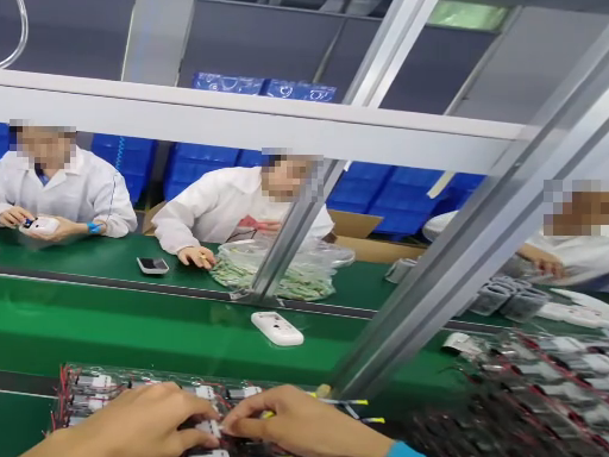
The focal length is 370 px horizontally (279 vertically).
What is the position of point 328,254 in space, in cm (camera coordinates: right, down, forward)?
(4.7, 7.8, 97.4)

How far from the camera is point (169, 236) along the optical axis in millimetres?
1006

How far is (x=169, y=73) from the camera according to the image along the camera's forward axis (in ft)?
12.778

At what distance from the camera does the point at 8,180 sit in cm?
87.2

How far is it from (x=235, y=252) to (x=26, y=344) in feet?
1.984

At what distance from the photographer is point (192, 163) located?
128.49 inches

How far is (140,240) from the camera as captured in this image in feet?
3.333

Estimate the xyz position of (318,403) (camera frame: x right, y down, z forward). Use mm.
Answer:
(12, 196, 347)

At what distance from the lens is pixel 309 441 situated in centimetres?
31.0

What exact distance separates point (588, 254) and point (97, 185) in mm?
1720

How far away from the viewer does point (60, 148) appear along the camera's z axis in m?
0.926

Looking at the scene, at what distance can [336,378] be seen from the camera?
20.98 inches

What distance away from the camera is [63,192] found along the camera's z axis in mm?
934

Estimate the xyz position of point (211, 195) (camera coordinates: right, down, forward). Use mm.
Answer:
(-244, -130, 1084)
